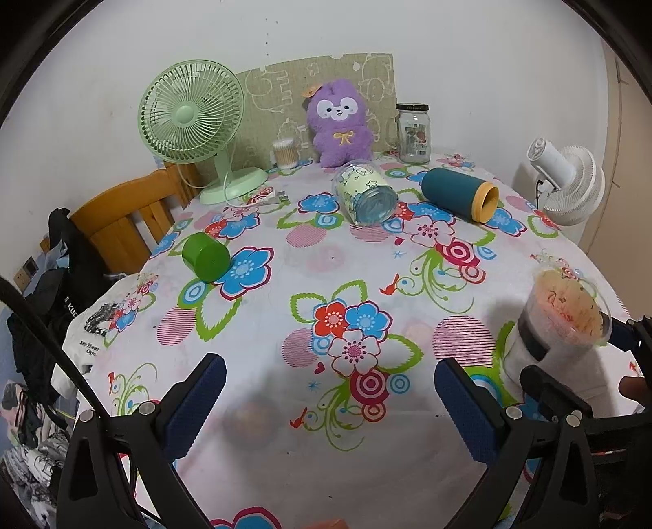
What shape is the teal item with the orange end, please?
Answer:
It is cylindrical.
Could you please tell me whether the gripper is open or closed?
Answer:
It is open.
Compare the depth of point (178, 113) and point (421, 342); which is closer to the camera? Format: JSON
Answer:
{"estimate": "point (421, 342)"}
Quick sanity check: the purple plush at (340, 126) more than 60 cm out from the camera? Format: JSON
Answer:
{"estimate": false}
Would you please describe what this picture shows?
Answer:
A robot or hand-held gripper reaches over a table with a floral tablecloth, which holds a green fan, a purple plush toy, jars, cups and other containers, with a white fan off to the right.
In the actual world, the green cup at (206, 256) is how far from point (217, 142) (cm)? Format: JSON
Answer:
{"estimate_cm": 28.4}
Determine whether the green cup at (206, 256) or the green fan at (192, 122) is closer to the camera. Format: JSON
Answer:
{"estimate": "green cup"}
